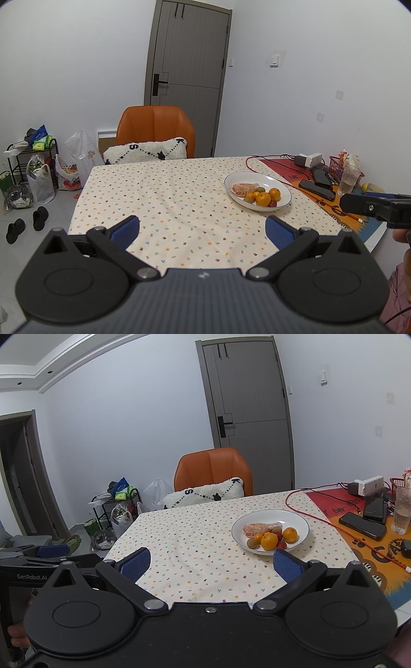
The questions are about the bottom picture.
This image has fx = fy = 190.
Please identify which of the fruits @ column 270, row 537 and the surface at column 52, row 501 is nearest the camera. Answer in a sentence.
Between the surface at column 52, row 501 and the fruits @ column 270, row 537, the nearer to the camera turns out to be the fruits @ column 270, row 537.

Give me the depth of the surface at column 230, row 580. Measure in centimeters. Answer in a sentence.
The surface at column 230, row 580 has a depth from the camera of 38.3 cm.

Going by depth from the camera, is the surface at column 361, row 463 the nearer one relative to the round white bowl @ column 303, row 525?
no

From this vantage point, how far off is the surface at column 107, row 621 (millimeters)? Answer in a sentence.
From where the picture was taken, the surface at column 107, row 621 is about 43 mm away.

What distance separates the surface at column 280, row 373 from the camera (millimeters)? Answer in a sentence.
From the lens, the surface at column 280, row 373 is about 1684 mm away.

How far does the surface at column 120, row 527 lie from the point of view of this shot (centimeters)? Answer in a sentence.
The surface at column 120, row 527 is at a depth of 190.9 cm.

